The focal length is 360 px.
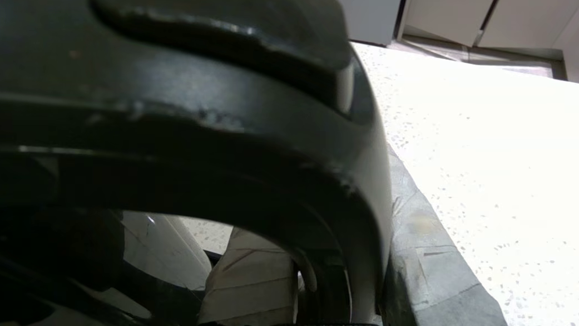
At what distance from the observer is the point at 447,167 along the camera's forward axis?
301mm

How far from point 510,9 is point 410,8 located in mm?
382

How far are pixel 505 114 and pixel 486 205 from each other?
0.345 feet

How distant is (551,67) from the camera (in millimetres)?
1471

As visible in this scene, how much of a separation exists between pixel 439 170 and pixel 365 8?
1.40 metres

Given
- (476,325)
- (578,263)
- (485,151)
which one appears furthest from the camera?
(485,151)

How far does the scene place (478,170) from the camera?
0.979 ft

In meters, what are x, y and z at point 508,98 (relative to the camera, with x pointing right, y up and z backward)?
(0.215, 0.063, -0.345)

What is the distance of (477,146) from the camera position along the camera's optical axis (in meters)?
0.31

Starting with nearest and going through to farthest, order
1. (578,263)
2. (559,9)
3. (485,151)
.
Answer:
(578,263) → (485,151) → (559,9)

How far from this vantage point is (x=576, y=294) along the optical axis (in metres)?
0.24

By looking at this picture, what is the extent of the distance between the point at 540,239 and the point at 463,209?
2.38 inches

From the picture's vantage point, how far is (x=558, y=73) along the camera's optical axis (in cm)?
144.5

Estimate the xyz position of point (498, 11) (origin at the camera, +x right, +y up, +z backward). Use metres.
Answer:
(0.821, 0.593, -1.388)

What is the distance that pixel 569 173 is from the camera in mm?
290

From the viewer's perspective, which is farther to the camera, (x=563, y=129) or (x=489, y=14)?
(x=489, y=14)

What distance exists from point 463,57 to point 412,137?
4.733 feet

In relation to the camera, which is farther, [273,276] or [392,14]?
[392,14]

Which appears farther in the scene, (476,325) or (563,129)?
(563,129)

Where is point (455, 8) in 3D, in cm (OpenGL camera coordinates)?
(67.7, 62.9, -144.2)

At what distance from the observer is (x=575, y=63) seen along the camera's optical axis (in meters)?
1.34

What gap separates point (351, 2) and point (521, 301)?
148.0 cm

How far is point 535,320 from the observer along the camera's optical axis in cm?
23.8
